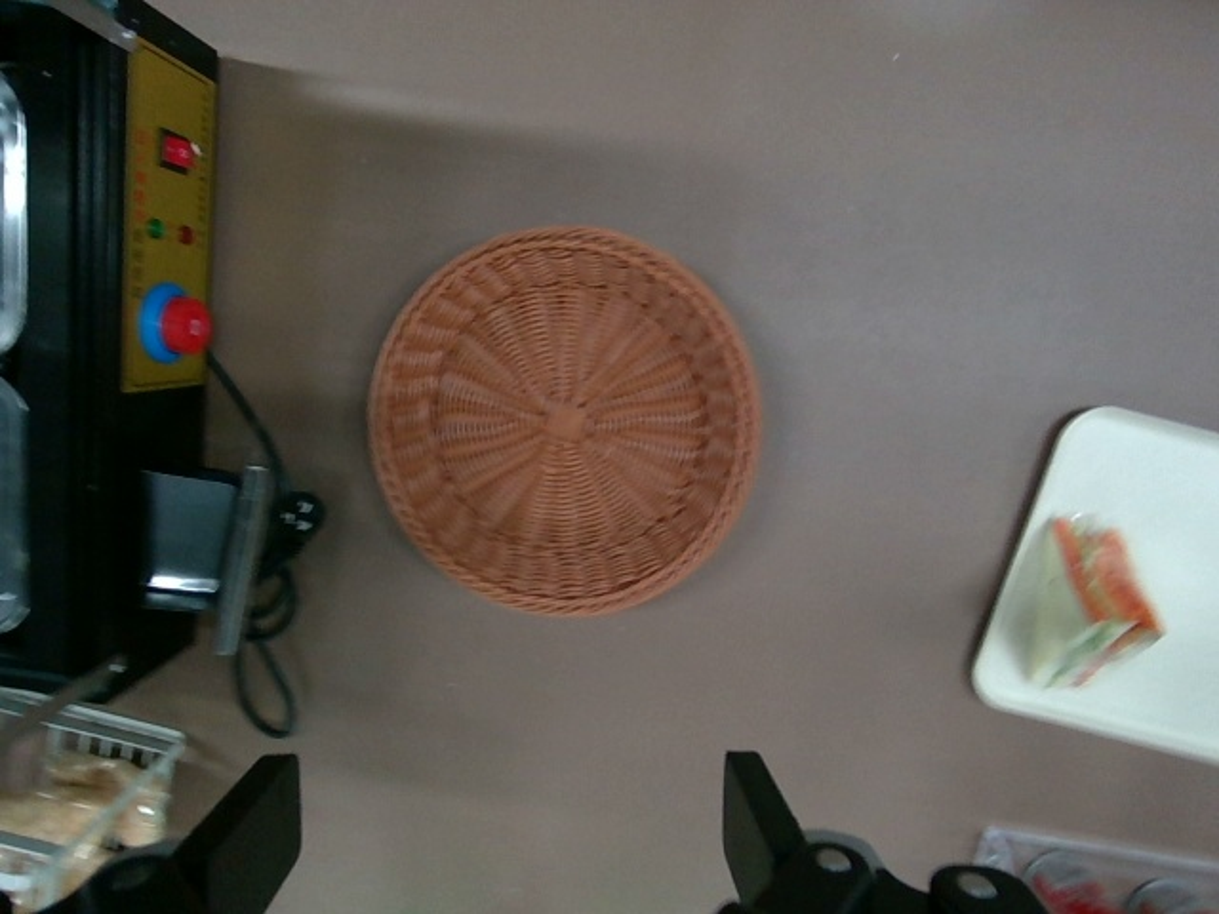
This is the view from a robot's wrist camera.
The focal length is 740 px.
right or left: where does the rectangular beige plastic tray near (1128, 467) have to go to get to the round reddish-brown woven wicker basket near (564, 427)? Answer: left
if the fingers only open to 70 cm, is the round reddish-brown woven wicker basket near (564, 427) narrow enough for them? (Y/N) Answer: Y
